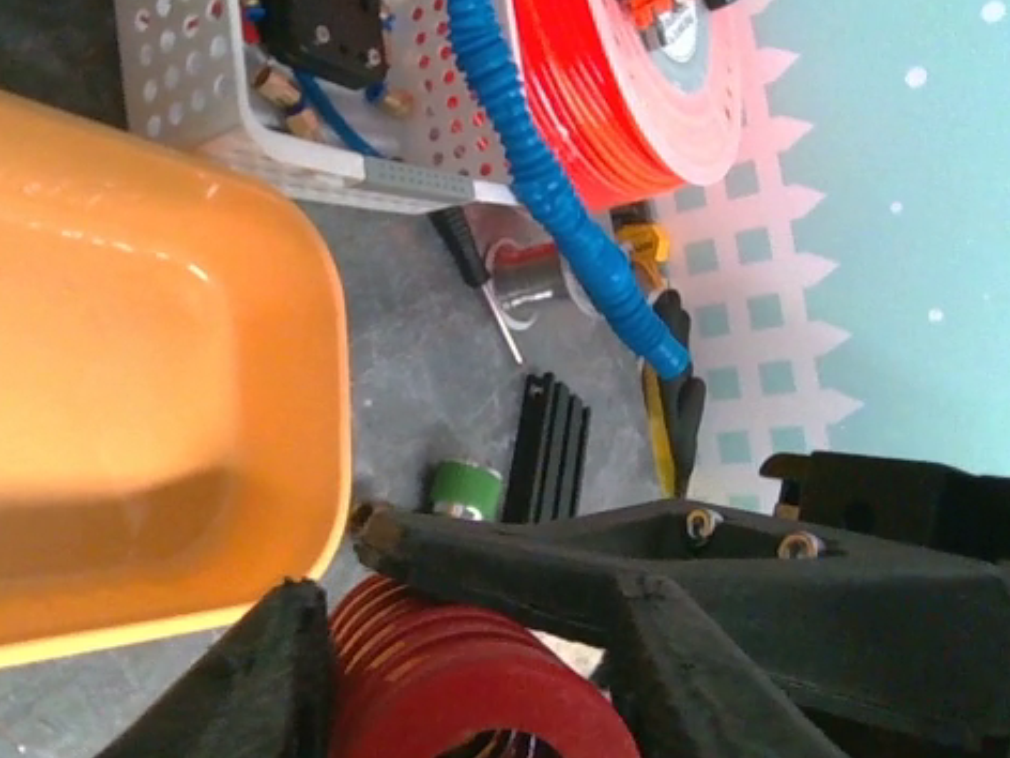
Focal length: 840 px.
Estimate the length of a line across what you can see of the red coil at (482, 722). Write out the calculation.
Real size ≈ 2.6 cm
Edge pixels: (337, 722), (621, 722)
Apparent size = 621 - 337 = 284 px
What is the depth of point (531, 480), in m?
0.537
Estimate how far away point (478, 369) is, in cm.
54.1
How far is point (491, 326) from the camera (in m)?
0.560
